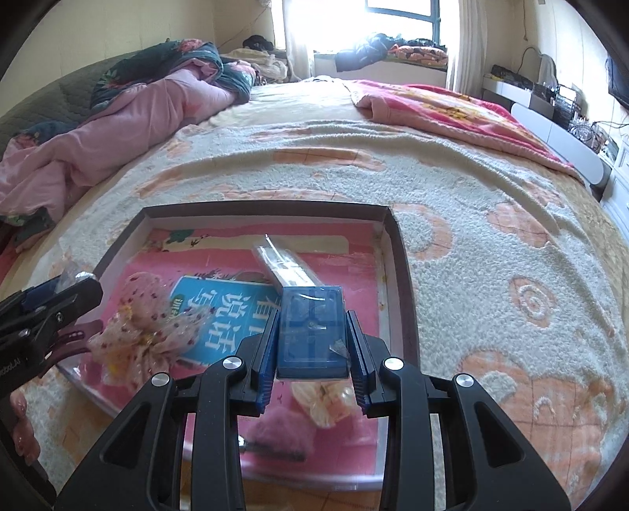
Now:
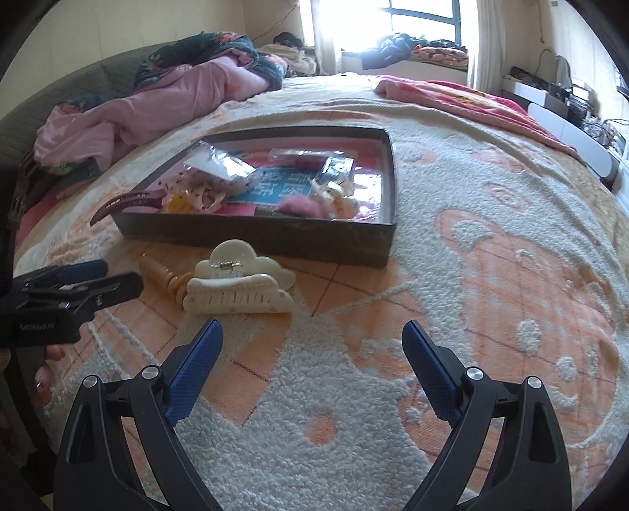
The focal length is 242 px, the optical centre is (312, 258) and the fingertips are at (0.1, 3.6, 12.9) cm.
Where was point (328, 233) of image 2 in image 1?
[320, 485]
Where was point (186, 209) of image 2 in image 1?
[127, 377]
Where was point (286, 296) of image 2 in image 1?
out of view
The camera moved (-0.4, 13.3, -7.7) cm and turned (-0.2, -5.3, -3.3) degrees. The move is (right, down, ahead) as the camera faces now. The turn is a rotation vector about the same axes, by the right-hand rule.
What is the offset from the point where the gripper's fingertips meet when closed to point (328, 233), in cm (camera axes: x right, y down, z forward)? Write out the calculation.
Same point in image 1: (320, 485)
Lens distortion: too large to triangulate
Depth by eye ≈ 15.7 cm
Right of the camera = (x − centre x) × depth / focal length = (328 − 312) × 15.7 / 242 = 1.0 cm
Down from the camera = (y − centre y) × depth / focal length = (233 − 258) × 15.7 / 242 = -1.6 cm
From the fingertips = (right, down, depth) − fingertips = (1.0, -1.6, 15.7) − (0.1, 3.6, 12.9) = (0.9, -5.2, 2.8) cm
Between the fingers? no
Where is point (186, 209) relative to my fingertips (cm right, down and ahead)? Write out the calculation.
Same point in image 1: (127, 377)
Lens distortion: too large to triangulate
Depth by eye ≈ 23.1 cm
Right of the camera ≈ -13.5 cm
Down from the camera ≈ -5.2 cm
From the fingertips = (right, down, depth) − fingertips = (-13.5, -5.2, 23.1) − (0.1, 3.6, 12.9) = (-13.6, -8.8, 10.2) cm
Between the fingers? no
